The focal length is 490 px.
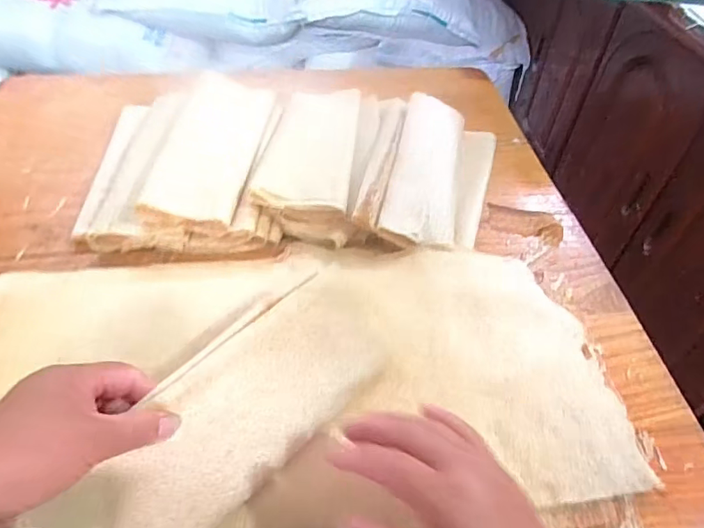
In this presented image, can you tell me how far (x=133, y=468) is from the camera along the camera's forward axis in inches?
13.89

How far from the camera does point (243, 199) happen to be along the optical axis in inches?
22.69

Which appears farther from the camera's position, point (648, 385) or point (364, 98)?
point (364, 98)

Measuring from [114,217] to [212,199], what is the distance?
0.114 m

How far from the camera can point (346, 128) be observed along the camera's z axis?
69.0 centimetres

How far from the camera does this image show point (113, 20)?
4.002 ft

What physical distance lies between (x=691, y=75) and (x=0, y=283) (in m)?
0.960

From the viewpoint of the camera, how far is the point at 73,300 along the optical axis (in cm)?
49.5

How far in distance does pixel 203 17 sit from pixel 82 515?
1.207 m

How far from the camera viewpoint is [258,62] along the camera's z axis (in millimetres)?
1310

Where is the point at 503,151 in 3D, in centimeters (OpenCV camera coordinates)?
(23.1, -17.0, 72.0)

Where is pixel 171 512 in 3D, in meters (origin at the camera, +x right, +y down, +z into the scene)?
(-0.120, 0.168, 0.348)

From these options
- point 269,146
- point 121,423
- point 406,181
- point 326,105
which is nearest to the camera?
point 121,423

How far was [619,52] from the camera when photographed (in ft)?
3.020

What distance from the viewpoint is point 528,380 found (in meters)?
0.442

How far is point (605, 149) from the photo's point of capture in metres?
0.981

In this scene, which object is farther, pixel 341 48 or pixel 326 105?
pixel 341 48

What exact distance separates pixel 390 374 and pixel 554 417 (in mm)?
153

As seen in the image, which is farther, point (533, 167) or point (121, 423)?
point (533, 167)

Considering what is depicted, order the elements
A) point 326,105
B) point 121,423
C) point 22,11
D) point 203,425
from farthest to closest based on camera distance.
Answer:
point 22,11 > point 326,105 > point 203,425 > point 121,423

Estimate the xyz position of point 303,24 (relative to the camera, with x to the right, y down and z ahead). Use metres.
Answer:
(-0.115, -0.589, 1.219)

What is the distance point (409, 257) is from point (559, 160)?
0.819 metres

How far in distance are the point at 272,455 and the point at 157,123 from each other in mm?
502
